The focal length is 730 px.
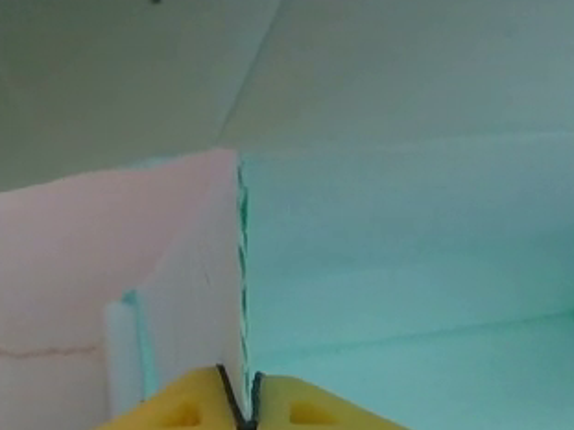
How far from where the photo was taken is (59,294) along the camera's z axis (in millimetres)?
200

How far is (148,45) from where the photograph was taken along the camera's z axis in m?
0.070

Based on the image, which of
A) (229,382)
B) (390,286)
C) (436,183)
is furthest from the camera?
(390,286)

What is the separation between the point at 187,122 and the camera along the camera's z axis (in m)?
0.086

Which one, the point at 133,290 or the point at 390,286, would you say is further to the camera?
the point at 133,290

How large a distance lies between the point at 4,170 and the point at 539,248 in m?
0.134

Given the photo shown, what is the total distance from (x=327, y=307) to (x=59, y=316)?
74 millimetres

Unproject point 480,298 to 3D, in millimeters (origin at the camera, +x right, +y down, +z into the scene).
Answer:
(52, 22, 202)

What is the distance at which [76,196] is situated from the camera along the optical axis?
0.218 m

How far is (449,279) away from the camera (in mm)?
181

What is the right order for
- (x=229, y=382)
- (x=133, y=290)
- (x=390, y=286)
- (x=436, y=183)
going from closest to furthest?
(x=229, y=382) → (x=436, y=183) → (x=390, y=286) → (x=133, y=290)

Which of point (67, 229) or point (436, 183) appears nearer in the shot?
point (436, 183)

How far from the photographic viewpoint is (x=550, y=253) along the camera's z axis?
0.184 metres

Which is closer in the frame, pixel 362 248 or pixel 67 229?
pixel 362 248

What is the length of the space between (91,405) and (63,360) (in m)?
0.014

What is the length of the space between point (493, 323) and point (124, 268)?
0.365 feet

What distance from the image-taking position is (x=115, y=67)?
0.235 ft

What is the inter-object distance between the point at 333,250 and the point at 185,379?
6.1 cm

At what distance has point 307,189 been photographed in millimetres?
118

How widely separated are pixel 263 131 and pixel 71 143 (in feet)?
0.086

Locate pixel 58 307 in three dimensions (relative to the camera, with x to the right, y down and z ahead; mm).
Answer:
(-63, 25, 198)

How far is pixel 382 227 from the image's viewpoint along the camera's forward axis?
0.143m

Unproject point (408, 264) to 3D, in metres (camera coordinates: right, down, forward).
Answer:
(0.027, 0.011, 0.165)
